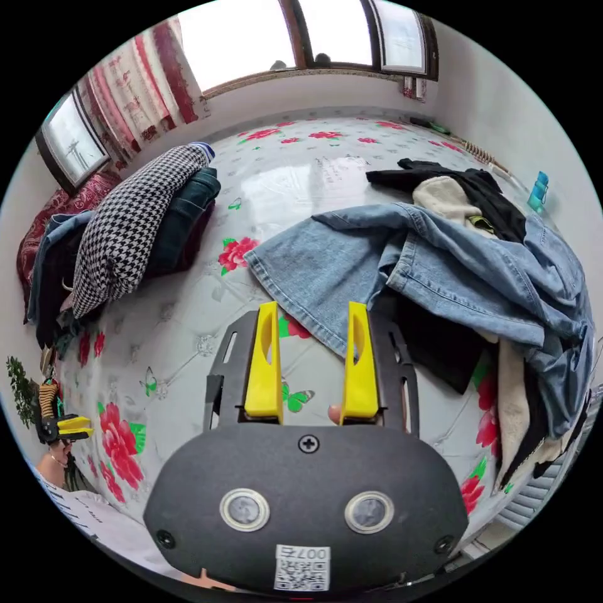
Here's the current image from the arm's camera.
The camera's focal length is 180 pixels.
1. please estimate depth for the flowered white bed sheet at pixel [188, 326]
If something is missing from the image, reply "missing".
24.7 centimeters
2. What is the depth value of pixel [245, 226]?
32.2 centimeters
